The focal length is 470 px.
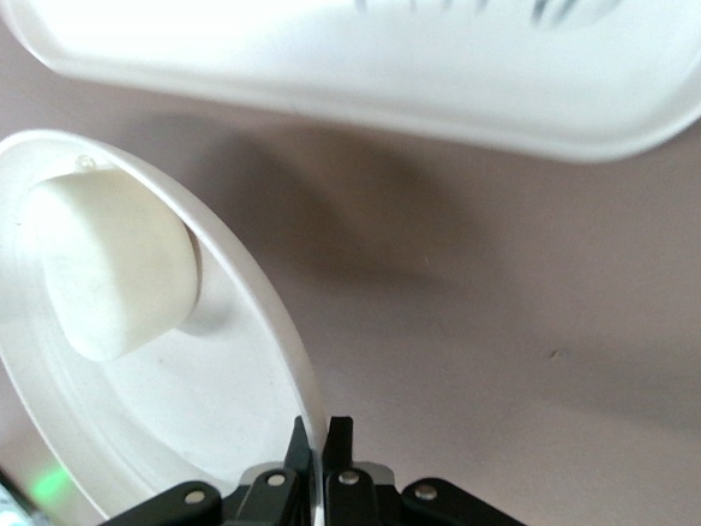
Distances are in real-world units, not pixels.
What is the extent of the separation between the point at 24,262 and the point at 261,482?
0.173 m

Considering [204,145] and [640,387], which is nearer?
[640,387]

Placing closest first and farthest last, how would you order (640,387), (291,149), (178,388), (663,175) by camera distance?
(663,175) < (640,387) < (291,149) < (178,388)

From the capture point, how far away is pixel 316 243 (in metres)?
0.216

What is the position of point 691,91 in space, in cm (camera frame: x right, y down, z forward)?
(9.6, -4.8, 13.0)

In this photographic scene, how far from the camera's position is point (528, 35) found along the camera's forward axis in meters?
0.143

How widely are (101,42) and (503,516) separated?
26.0 centimetres

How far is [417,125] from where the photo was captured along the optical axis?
17.2 centimetres

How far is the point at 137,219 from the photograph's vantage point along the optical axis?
175mm

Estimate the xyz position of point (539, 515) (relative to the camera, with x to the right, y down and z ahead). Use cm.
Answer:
(9.2, 12.3, 22.0)

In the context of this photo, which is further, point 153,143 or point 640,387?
point 153,143

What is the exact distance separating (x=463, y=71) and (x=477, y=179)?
1.47 inches

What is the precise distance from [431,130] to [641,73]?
0.217 feet

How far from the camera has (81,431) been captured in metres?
0.239

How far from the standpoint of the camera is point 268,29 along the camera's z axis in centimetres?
18.2

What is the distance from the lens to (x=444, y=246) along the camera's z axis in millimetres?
186

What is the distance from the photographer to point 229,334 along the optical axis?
195 mm
